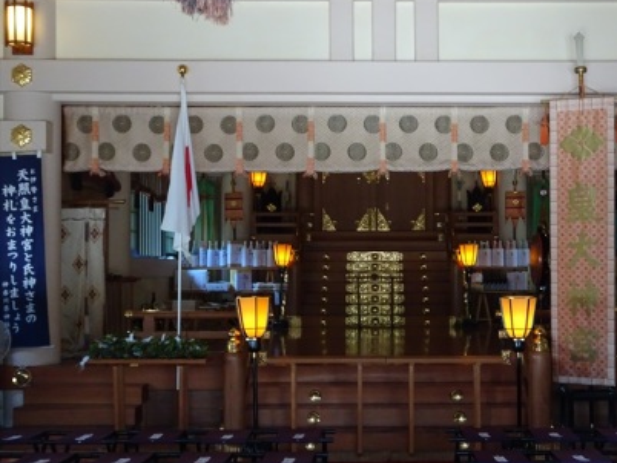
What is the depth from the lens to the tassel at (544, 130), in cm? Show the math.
Opposite edges: (545, 115), (544, 146)
Actual size across the line of sight ≈ 26.4 cm
Size in the image = √((545 - 544)² + (146 - 115)²) = 31 px
Focal length ≈ 980 px
Depth = focal length × actual size / size in the image = 980 × 26.4 / 31 = 834.6 cm
